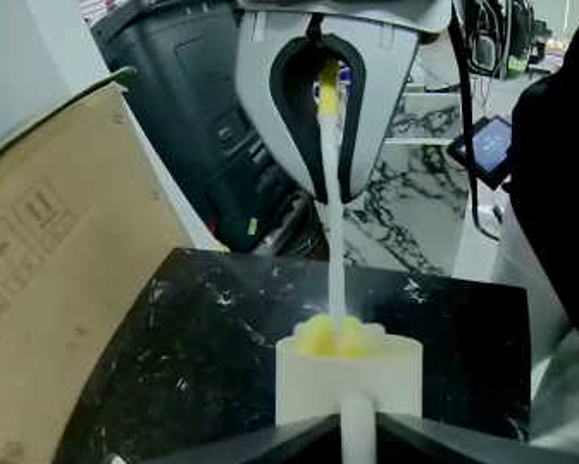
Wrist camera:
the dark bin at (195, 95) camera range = 79.4 cm.
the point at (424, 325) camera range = 19.9 cm.
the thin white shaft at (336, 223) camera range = 16.1 cm.
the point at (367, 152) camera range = 14.1 cm.
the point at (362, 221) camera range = 79.1 cm.
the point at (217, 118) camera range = 87.0 cm.
